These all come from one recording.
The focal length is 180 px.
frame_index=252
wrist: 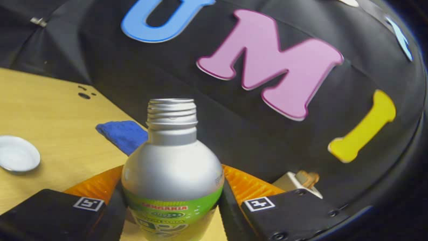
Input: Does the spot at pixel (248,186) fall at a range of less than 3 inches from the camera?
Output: nope
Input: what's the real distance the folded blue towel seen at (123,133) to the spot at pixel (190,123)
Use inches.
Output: 14.9 inches
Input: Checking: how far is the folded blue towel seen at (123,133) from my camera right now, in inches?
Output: 15.8 inches
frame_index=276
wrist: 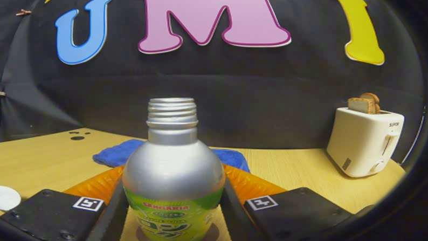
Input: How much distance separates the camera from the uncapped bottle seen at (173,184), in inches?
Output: 3.3 inches
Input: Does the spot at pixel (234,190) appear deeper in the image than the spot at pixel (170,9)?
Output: nope
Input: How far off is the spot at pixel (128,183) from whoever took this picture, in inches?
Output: 3.5 inches
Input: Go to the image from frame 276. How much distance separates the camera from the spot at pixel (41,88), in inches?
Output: 18.0 inches
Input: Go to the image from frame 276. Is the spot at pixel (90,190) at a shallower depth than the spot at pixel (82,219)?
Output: nope
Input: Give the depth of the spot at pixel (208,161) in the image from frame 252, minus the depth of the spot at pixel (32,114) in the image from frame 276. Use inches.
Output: -12.7 inches
